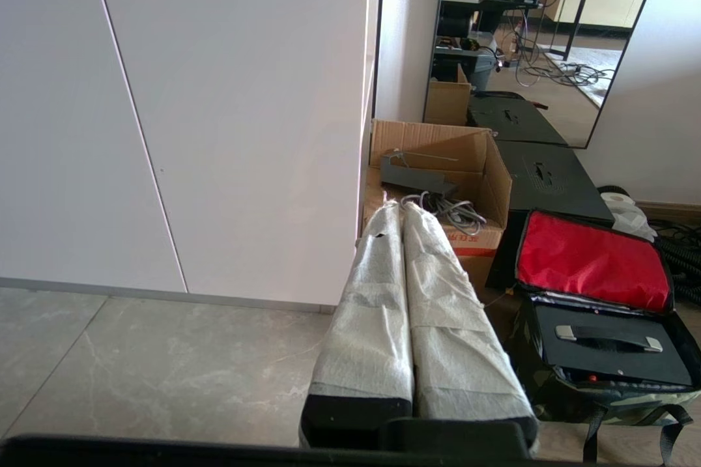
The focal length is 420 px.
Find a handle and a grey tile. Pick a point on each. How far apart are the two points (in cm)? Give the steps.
Handle: at (569, 332), depth ≈ 80.6 cm
Grey tile: at (178, 370), depth ≈ 86.8 cm
Gap in the image plane ≈ 78.8 cm
Depth gap = 86.8 - 80.6 = 6.2 cm
Straight-line distance = √(gap in the image plane² + depth gap²) = √(78.8² + 6.2²) = 79.0 cm
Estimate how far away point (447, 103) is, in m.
1.22
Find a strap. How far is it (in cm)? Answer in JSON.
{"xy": [589, 448], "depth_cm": 72.7}
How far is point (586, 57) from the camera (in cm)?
110.3
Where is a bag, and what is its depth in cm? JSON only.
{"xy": [610, 363], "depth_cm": 75.8}
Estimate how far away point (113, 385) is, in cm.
83.4
